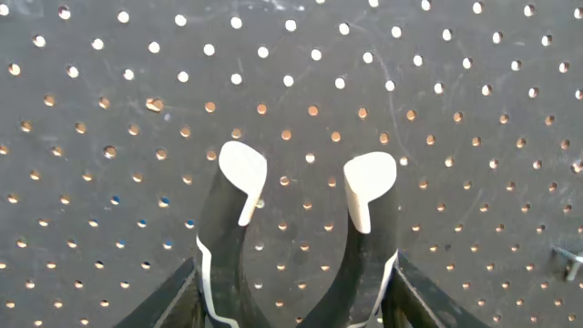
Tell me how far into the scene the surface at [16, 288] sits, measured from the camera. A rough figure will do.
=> 165 mm
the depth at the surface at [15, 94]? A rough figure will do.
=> 140 mm
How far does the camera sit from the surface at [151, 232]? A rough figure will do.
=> 162 mm
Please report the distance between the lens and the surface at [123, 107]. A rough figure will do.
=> 145 mm
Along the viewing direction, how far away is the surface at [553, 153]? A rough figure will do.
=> 166 mm
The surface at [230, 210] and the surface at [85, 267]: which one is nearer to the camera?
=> the surface at [230, 210]
